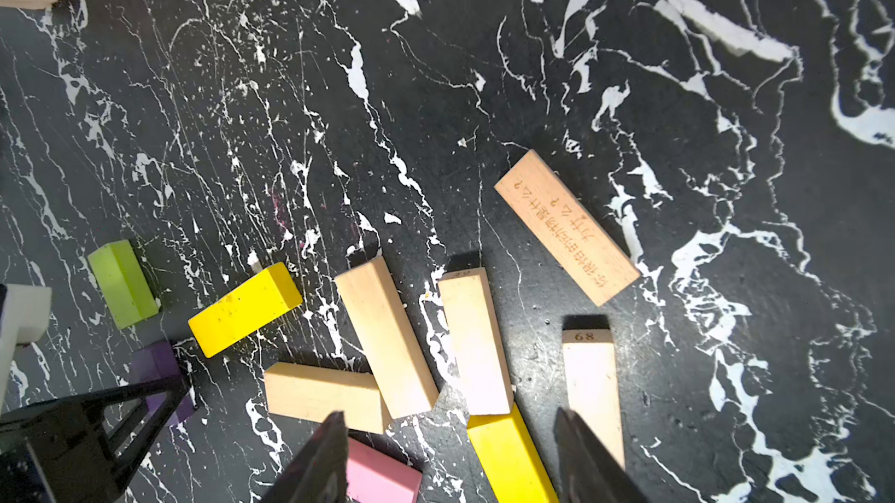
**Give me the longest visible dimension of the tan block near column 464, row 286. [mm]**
78

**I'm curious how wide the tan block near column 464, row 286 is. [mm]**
27

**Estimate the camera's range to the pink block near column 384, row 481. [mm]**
235

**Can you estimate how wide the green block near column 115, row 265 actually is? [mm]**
33

